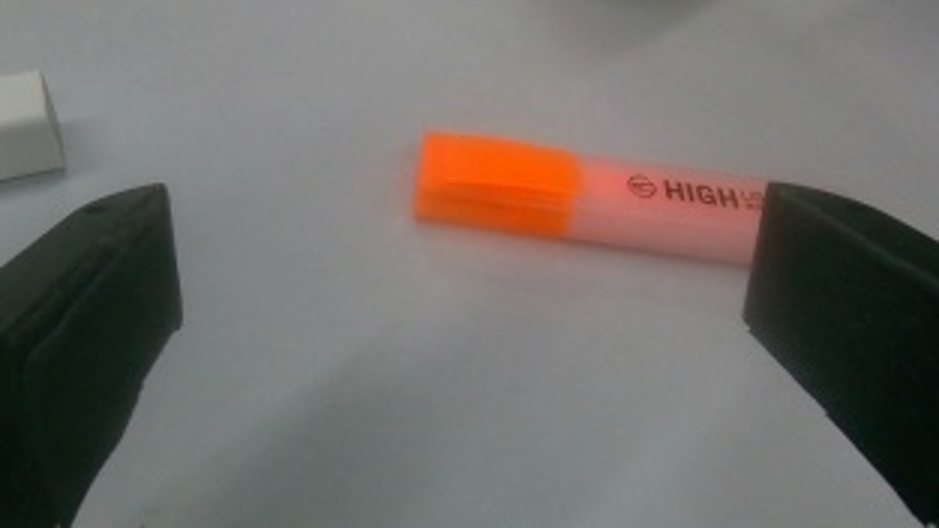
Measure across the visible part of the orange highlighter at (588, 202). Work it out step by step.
True span ~ 2.3 cm
Edges: (584, 239), (595, 156)
Span in pixels = sqrt((595 - 584)**2 + (239 - 156)**2) = 84 px
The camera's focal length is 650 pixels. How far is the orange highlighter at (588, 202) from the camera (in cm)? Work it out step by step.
Depth = focal length * true span / span in pixels = 650 * 2.3 / 84 = 17.8 cm
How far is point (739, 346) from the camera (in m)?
0.156
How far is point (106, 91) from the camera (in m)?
0.192
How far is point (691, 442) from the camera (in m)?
0.140
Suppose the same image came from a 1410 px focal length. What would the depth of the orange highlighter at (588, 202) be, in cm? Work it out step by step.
Depth = focal length * true span / span in pixels = 1410 * 2.3 / 84 = 38.6 cm
